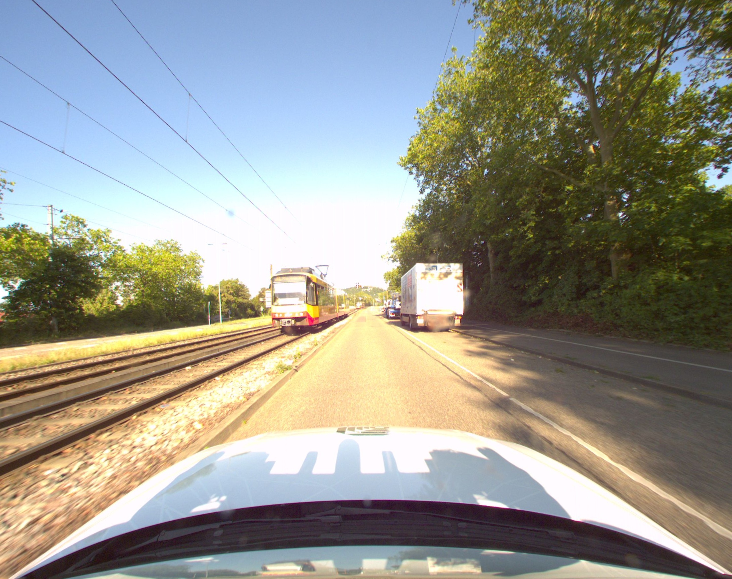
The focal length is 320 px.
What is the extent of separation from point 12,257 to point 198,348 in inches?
779

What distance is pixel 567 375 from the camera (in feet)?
22.5

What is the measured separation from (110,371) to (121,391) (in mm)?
2475

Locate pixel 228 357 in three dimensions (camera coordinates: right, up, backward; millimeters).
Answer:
(-4403, -2175, -10112)

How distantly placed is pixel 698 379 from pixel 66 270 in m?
40.2

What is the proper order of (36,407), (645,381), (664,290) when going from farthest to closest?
(664,290)
(645,381)
(36,407)

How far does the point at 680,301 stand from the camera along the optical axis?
9.68 meters

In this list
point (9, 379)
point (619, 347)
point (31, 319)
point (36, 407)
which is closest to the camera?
point (36, 407)

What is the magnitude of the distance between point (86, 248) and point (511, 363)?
40.3 meters

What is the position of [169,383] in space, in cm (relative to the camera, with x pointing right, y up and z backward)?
(-419, -198, -668)

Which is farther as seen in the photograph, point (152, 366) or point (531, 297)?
point (531, 297)

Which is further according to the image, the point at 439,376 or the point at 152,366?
the point at 152,366

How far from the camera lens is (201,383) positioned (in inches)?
246

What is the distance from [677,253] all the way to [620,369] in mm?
8007

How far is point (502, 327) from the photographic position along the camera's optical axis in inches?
721

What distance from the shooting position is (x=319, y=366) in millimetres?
8071

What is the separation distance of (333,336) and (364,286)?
160ft

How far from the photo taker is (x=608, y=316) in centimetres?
1193

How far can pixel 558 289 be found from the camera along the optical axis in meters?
15.2

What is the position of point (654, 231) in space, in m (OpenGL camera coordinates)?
(9.43, 1.84, -10.85)

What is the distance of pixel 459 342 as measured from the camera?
13165 mm

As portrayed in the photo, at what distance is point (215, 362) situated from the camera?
904 cm

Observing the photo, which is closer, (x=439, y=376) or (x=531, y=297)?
(x=439, y=376)
